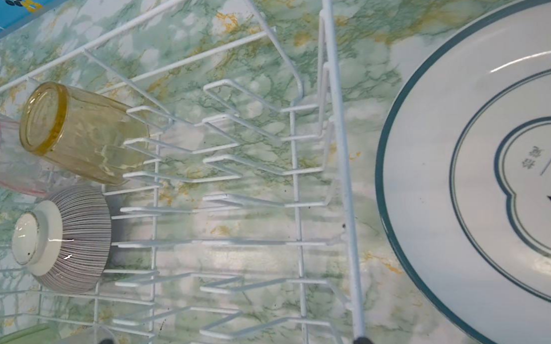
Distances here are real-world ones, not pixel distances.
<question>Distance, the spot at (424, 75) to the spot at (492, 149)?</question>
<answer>Close to 54 millimetres.</answer>
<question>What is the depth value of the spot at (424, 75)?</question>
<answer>It's 214 millimetres away.</answer>
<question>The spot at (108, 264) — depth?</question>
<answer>About 363 millimetres.</answer>
